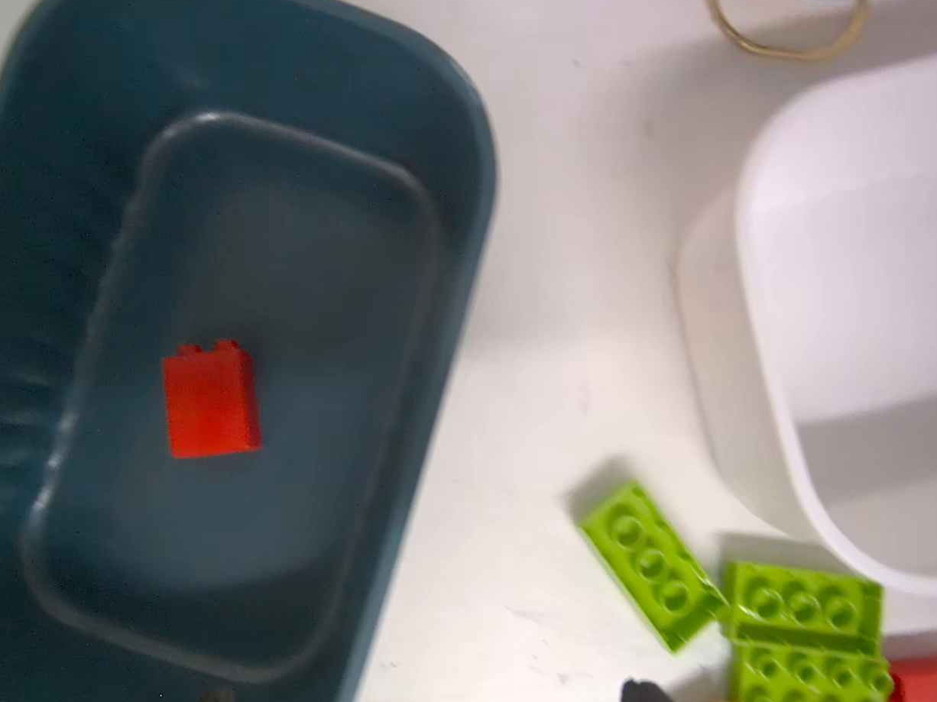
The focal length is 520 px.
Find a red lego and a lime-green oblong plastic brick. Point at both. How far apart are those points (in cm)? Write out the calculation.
Red lego: at (208, 379), depth ≈ 20.8 cm
Lime-green oblong plastic brick: at (641, 551), depth ≈ 22.2 cm
Gap in the image plane ≈ 19.3 cm
Depth gap = 22.2 − 20.8 = 1.4 cm
Total distance = √(gap in the image plane² + depth gap²) = √(19.3² + 1.4²) = 19.4 cm
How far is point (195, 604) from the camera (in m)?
0.218
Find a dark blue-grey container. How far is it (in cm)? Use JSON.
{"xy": [234, 166], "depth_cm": 22.5}
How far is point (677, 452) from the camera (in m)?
0.231
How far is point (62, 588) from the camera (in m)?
0.215
